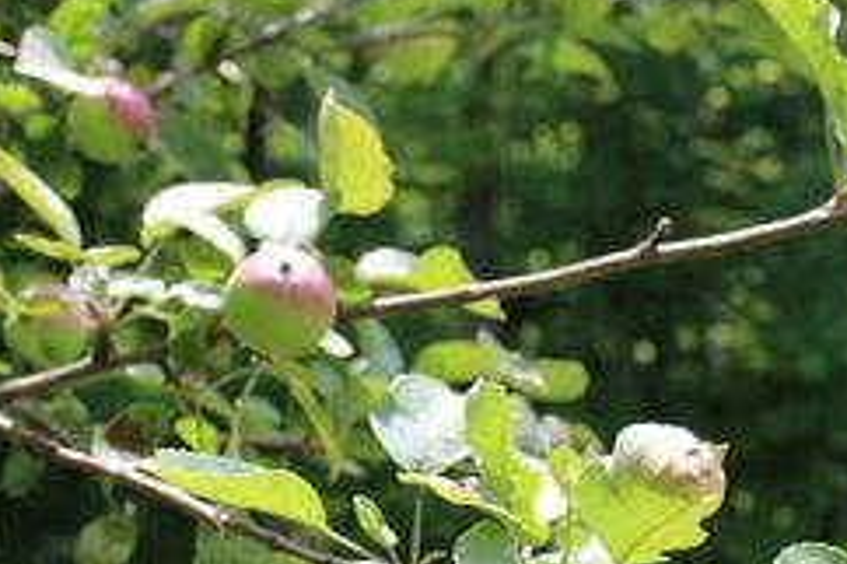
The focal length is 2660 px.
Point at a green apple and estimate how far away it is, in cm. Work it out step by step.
Location: (281, 303)
Edges: (229, 282), (334, 324)
Apparent span = √((334 - 229)² + (324 - 282)²) = 113 px
Physical span ≈ 4.1 cm
Distance from the camera = focal length · physical span / apparent span = 2660 · 4.1 / 113 = 96.5 cm
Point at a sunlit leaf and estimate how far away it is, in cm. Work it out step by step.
Location: (239, 485)
Edges: (145, 460), (323, 513)
Apparent span = √((323 - 145)² + (513 - 460)²) = 186 px
Physical span ≈ 5.7 cm
Distance from the camera = focal length · physical span / apparent span = 2660 · 5.7 / 186 = 81.5 cm
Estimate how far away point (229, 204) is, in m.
1.02
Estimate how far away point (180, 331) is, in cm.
105.7
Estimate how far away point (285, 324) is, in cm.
97.5
